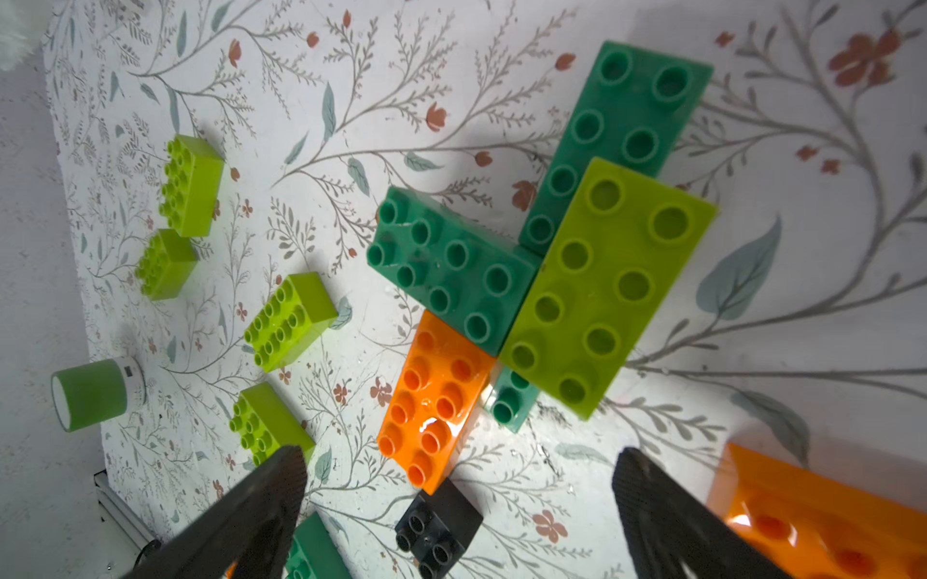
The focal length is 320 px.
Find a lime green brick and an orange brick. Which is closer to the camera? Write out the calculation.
Lime green brick: at (632, 227), depth ≈ 8.2 cm
Orange brick: at (442, 382), depth ≈ 12.7 cm
Comparison: 8.2 < 12.7
Closer to the camera: lime green brick
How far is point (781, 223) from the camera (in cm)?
9.8
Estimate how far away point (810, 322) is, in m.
0.10
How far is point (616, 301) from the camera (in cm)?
8.6
